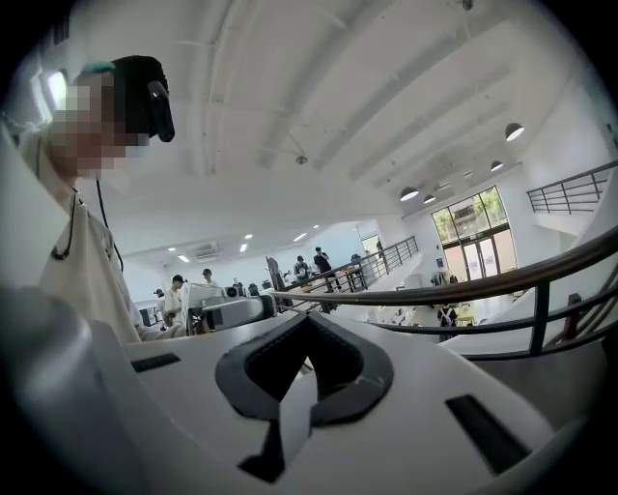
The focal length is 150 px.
Input: please estimate depth for the spot at (x=348, y=298)
Use meters.
Output: 0.98 m
Input: Depth-wise, the spot at (x=377, y=308) or the spot at (x=422, y=277): which comes first?
Output: the spot at (x=377, y=308)
Input: What's the distance from my viewpoint to the spot at (x=421, y=172)? Use meters.
Output: 4.63 m
Input: Is the spot at (x=266, y=135) nearer to the point the photo was taken from than the spot at (x=437, y=225)? Yes or no?
Output: yes
